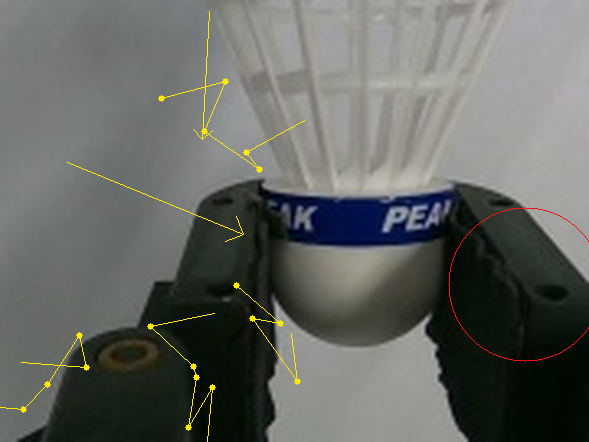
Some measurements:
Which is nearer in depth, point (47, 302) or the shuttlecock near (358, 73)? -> The shuttlecock near (358, 73)
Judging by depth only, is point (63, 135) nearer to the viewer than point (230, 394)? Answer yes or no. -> No
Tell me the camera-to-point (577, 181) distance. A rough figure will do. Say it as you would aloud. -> Seven inches
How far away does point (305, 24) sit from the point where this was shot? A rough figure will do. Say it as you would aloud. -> Three inches
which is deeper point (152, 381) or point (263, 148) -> Point (263, 148)
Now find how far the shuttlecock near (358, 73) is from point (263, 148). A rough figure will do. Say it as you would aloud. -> Four inches
